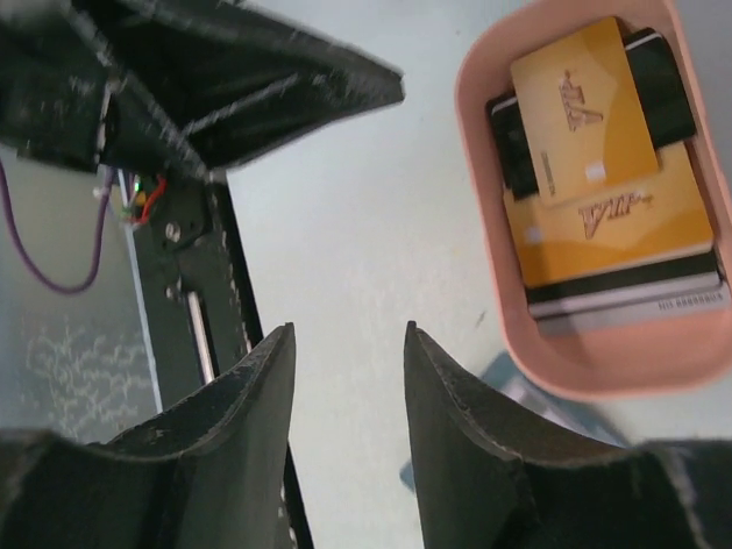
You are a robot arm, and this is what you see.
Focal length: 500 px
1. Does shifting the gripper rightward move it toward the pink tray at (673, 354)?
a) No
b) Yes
b)
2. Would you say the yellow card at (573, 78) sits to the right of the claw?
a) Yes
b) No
a)
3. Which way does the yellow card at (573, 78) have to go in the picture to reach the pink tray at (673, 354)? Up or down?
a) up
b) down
b)
